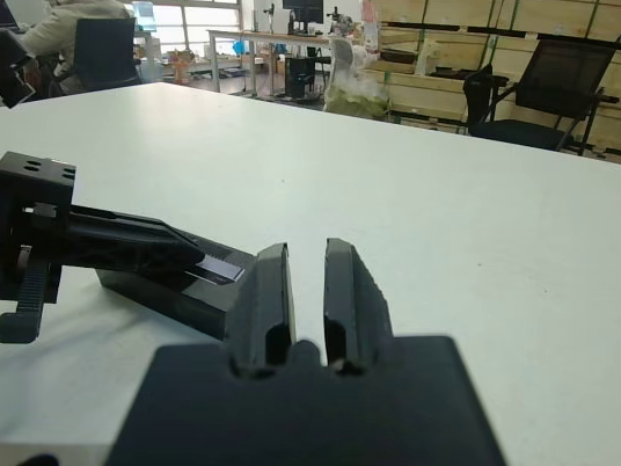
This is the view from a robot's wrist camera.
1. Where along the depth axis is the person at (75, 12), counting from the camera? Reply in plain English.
From the lens, the person at (75, 12) is about 165.8 centimetres away.
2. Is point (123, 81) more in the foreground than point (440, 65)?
Yes.
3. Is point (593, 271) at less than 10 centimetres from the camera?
No.
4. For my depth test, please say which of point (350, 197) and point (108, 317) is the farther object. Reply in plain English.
Checking point (350, 197) against point (108, 317), the farther from the camera turns out to be point (350, 197).
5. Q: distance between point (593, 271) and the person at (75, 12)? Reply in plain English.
The real-world distance between point (593, 271) and the person at (75, 12) is approximately 217.6 centimetres.
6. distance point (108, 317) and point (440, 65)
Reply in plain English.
The actual distance between point (108, 317) and point (440, 65) is close to 292.9 centimetres.
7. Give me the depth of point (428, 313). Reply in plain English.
Point (428, 313) lies at roughly 22.2 centimetres from the camera.
